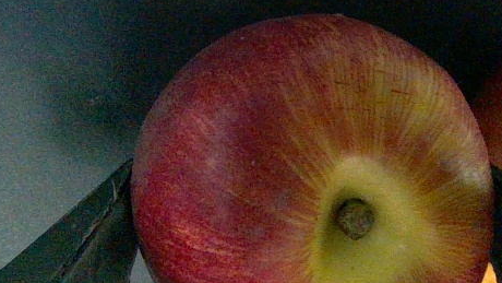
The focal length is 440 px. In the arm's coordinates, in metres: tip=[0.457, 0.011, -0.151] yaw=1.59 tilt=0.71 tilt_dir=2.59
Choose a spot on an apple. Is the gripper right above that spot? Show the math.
Apple: at (312, 185)
Where the gripper would land: (308, 177)
Error right in the picture ≈ -0.013 m
Error up in the picture ≈ 0.003 m
Picture right, in the arm's axes = (cos(yaw), sin(yaw)) = (cos(1.59), sin(1.59)) = (-0.019, 1.000)
Picture up, in the arm's axes = (-sin(yaw), cos(yaw)) = (-1.000, -0.019)
Move = error right × picture right + error up × picture up = -0.013 × (-0.019, 1.000) + 0.003 × (-1.000, -0.019) = (-0.003, -0.013) m
Target = tip + move = (0.457, 0.011) + (-0.003, -0.013) = (0.454, -0.002) m
Length of the move = √((-0.003)² + (-0.013)²) = 0.013 m
Lined up (within 0.02 m)? 0.013 < 0.02, so yes
